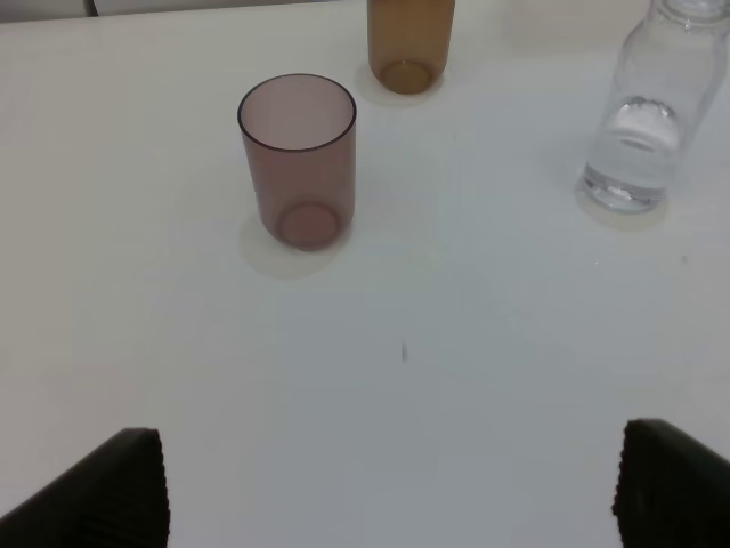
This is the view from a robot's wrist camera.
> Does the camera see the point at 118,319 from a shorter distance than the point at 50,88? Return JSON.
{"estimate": true}
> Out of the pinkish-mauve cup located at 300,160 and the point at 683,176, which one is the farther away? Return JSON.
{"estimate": "point at 683,176"}
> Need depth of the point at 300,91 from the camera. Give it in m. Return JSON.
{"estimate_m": 0.410}
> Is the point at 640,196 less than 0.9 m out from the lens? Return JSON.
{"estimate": true}
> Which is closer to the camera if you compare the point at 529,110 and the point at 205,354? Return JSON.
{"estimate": "point at 205,354"}
